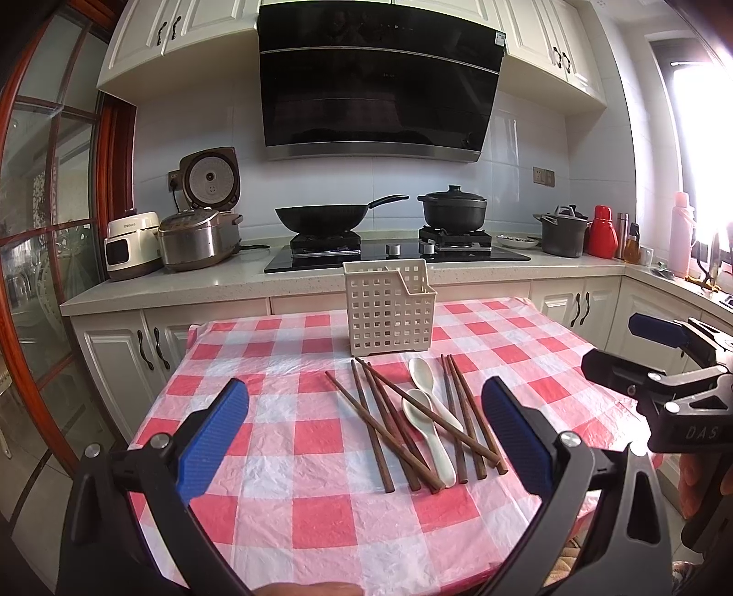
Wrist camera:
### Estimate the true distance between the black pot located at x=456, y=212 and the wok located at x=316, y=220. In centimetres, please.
44.5cm

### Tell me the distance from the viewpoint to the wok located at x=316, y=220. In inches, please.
31.2in

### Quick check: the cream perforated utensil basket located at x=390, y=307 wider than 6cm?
yes

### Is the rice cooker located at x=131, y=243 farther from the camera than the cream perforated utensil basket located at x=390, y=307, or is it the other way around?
the rice cooker

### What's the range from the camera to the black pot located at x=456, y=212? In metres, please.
0.853m

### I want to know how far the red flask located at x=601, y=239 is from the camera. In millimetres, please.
900mm

